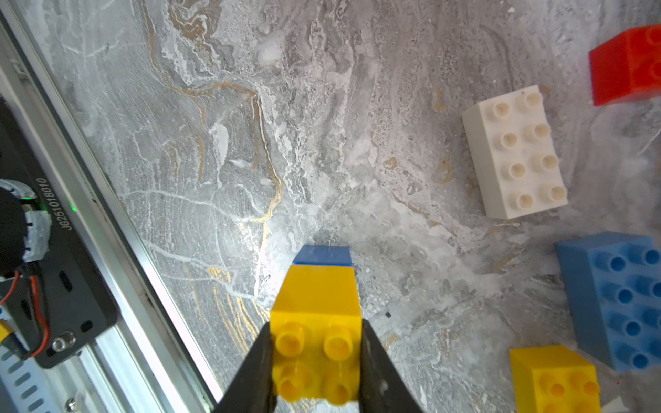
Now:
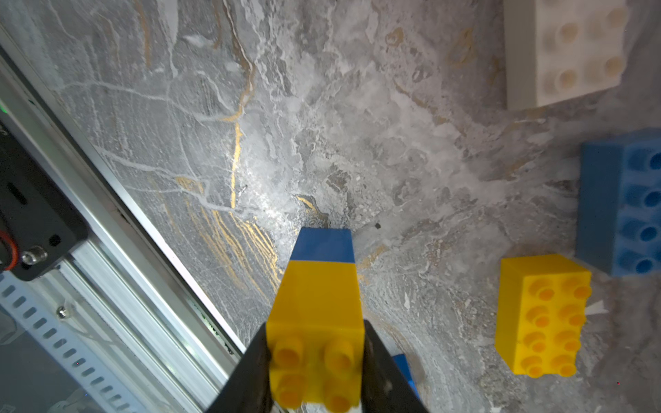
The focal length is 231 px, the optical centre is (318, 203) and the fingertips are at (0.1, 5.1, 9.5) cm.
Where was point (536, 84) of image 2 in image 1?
[503, 201]
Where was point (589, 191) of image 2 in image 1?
[572, 284]
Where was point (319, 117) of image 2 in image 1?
[333, 220]
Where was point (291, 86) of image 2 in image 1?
[310, 196]
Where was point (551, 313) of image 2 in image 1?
[567, 411]
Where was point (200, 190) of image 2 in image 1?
[228, 279]
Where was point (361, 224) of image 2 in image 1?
[373, 313]
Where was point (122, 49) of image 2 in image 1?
[181, 168]
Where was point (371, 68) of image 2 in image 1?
[374, 184]
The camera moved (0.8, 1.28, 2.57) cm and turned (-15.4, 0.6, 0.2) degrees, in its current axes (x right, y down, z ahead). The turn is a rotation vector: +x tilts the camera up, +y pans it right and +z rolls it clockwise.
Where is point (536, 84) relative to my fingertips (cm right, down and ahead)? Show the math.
Match in image 1: (503, 201)
Lens distortion: small, but non-square pixels can throw off triangulation
Depth ≈ 10.2 cm
Right of the camera ≈ 9.7 cm
Down from the camera ≈ -4.9 cm
Offset = (right, down, depth) - fingertips = (9.7, -4.9, 10.2) - (0.1, 5.1, 9.5) = (9.6, -10.0, 0.7) cm
Between the fingers? no
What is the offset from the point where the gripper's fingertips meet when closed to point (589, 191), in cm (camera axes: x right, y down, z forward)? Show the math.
Match in image 1: (572, 284)
Lens distortion: small
Without the rotation = (572, 284) rotated by (15.4, -0.6, -0.2) degrees = (554, 218)
Shift in x = 554 - 589 = -35 px
Pixels from centre = 554 - 318 = 236 px
Depth = (focal length × move right - pixels from centre × move ahead) / shift = (231 × 0.8 - 236 × 2.57) / (-35) = (184.8 - 606.52) / (-35) = -421.72 / (-35) = 12.0 cm
Right of the camera = (x - centre x) × depth / focal length = (589 - 318) × 12.0 / 231 = 14.1 cm
Down from the camera = (y - centre y) × depth / focal length = (191 - 203) × 12.0 / 231 = -0.6 cm
Offset = (right, down, depth) - fingertips = (14.1, -0.6, 12.0) - (0.1, 5.1, 9.5) = (14.0, -5.7, 2.5) cm
Between the fingers? no
